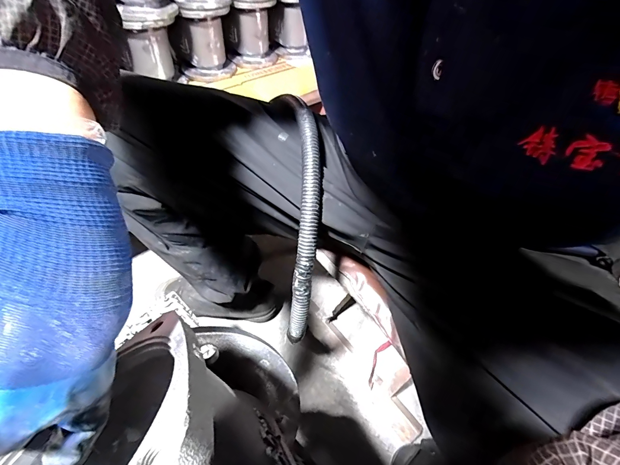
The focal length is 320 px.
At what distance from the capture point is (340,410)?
0.54m

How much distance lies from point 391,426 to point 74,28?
605 millimetres

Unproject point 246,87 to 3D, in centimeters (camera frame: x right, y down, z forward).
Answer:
(-21.3, -48.7, 107.9)

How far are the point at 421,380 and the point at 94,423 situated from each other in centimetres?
26.8

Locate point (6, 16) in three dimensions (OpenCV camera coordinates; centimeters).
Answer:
(-14.5, -10.3, 15.3)

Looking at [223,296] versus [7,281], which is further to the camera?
[223,296]

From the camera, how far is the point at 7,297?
13.3 cm

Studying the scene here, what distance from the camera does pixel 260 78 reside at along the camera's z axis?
3.642ft

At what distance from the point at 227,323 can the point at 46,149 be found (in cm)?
51.8

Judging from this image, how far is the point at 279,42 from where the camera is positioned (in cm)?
123.4

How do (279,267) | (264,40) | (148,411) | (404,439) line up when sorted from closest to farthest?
1. (148,411)
2. (404,439)
3. (279,267)
4. (264,40)

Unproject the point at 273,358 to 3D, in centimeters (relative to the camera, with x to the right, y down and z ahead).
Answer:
(-3.2, 11.0, 28.0)

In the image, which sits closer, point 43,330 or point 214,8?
point 43,330

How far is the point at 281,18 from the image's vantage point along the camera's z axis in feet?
3.81

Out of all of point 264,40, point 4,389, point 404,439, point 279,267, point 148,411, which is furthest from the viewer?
point 264,40

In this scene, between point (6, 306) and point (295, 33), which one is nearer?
point (6, 306)

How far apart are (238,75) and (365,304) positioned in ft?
3.20

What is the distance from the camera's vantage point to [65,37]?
0.554 ft

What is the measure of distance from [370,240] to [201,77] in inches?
38.77

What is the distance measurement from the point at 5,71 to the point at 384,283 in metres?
0.34

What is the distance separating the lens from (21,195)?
0.14 m

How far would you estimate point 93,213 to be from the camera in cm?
15.9

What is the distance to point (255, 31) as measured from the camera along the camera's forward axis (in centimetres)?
108.2
